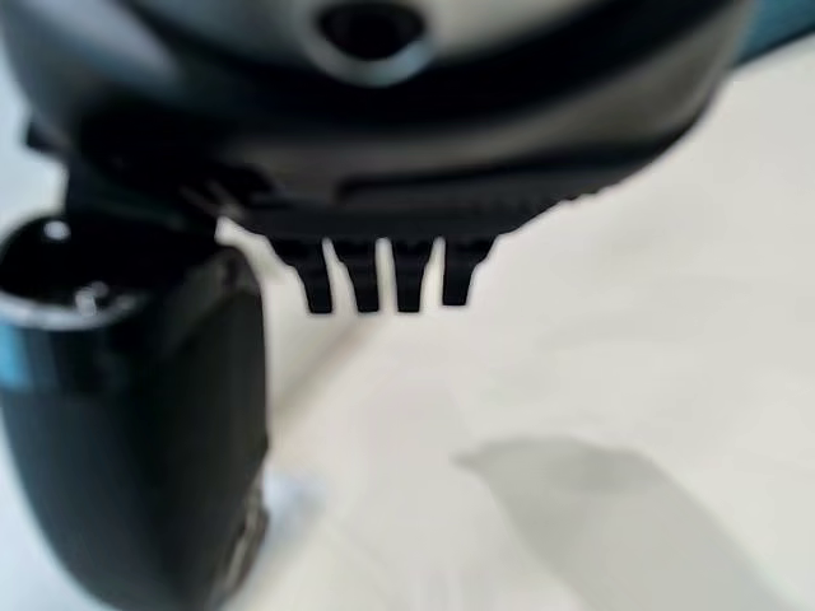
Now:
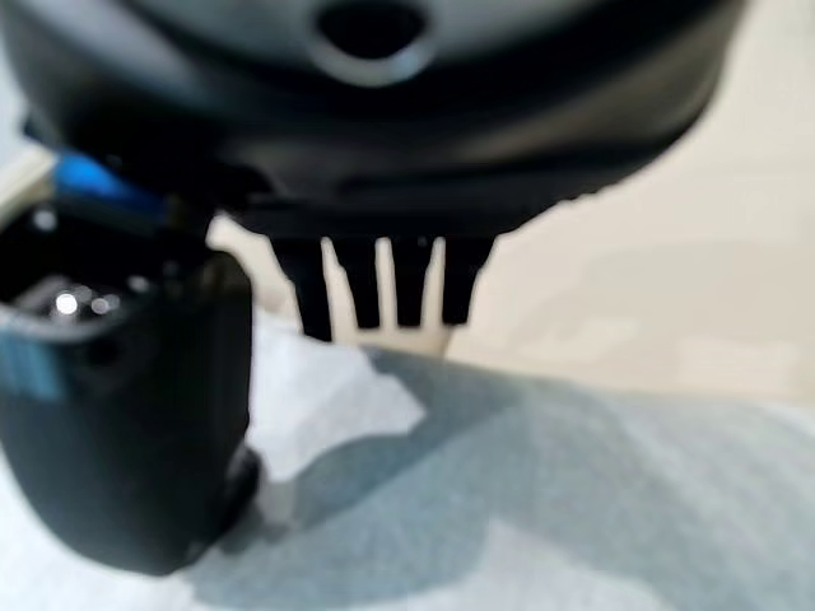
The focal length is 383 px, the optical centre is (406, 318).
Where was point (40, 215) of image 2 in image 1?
on the gripper
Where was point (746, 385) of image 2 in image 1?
[367, 506]
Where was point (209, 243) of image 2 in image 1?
on the gripper
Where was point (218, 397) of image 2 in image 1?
on the gripper
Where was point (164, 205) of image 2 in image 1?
on the gripper
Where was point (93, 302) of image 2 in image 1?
on the gripper
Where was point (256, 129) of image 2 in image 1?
on the gripper
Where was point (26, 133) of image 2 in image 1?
on the gripper
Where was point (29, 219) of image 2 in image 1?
on the gripper
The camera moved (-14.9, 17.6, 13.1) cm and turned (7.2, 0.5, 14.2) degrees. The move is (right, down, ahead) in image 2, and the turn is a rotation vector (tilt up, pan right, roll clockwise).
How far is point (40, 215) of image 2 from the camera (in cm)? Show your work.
Match in image 1: it moves with the camera, so can't triangulate
Depth by eye ≈ 6.0 cm
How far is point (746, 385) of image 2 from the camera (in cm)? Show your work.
Match in image 1: (367, 506)
Lens distortion: small
Corrected for the turn = (367, 506) rotated by (-7.2, -0.5, -14.2) degrees = (418, 574)
Parallax in x = 418 - 746 = -328 px
Pixels from centre = 418 - 406 = 12 px
Depth = (focal length · move right - pixels from centre · move ahead) / parallax = (383 · (-14.9) - 12 · 13.1) / (-328) = (-5706.7 - 157.2) / (-328) = -5863.9 / (-328) = 17.9 cm
